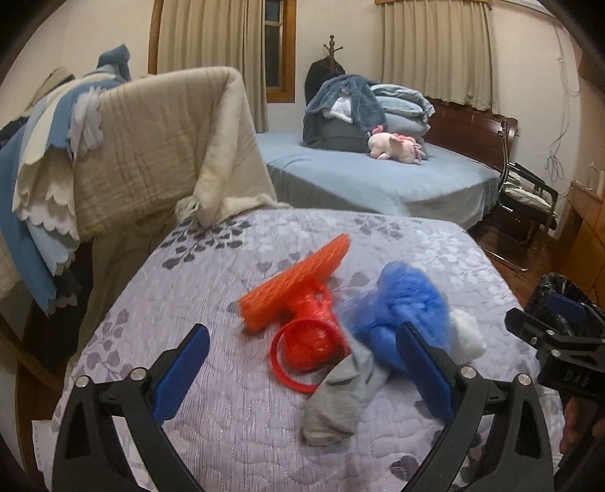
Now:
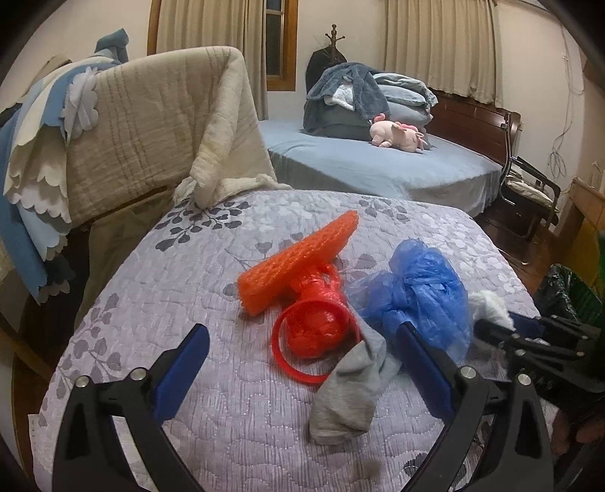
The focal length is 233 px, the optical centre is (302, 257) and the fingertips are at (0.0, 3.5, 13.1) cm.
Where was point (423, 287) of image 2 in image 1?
[404, 306]
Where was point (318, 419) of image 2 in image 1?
[310, 422]
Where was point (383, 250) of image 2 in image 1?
[376, 267]
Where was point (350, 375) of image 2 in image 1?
[338, 385]
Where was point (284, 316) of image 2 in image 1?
[281, 333]
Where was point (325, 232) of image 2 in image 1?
[318, 256]
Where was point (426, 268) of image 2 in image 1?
[407, 289]
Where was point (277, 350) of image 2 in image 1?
[275, 363]
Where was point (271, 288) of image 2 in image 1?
[270, 308]
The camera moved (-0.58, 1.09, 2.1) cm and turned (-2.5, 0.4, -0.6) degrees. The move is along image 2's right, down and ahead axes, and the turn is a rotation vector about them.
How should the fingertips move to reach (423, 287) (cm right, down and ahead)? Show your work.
Same point in image 1: (404, 306)
Lens distortion: too large to triangulate
Depth by eye ~ 14.7 cm
Right of the camera ~ 8.5 cm
Down from the camera ~ 2.1 cm
Offset = (right, down, depth) - fingertips = (8.5, 2.1, 14.7) - (0.0, 3.5, 13.1) = (8.5, -1.4, 1.6) cm
Between the fingers? no
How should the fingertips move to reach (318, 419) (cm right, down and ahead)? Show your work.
Same point in image 1: (310, 422)
Lens distortion: too large to triangulate
Depth by eye ~ 11.2 cm
Right of the camera ~ 1.0 cm
Down from the camera ~ 9.4 cm
Offset = (right, down, depth) - fingertips = (1.0, 9.4, 11.2) - (0.0, 3.5, 13.1) = (1.0, 5.9, -1.9) cm
Between the fingers? no
